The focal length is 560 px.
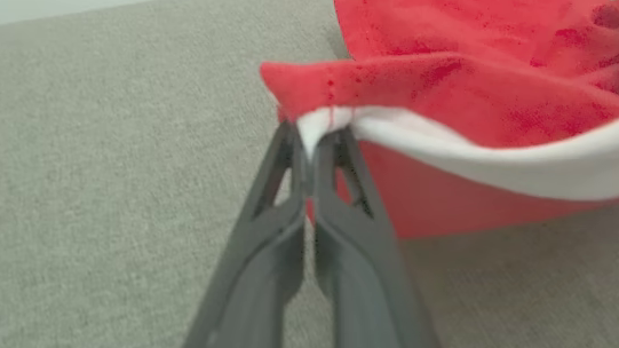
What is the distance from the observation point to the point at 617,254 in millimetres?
216

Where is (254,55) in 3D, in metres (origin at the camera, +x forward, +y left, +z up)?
(0.309, 0.032, 0.067)

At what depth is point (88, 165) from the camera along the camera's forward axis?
243 mm

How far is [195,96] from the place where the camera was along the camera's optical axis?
28.0cm

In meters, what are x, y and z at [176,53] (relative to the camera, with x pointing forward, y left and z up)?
(0.314, 0.077, 0.069)

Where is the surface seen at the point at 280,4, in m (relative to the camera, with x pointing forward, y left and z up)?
(0.369, 0.020, 0.116)

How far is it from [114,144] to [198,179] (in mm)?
47

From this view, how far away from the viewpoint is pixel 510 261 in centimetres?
21.1

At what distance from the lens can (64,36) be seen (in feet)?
1.10

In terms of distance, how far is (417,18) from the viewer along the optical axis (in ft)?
0.89

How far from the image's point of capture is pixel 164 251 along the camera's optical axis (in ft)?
0.69

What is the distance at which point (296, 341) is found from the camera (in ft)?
0.61

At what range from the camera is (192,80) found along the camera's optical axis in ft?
0.95
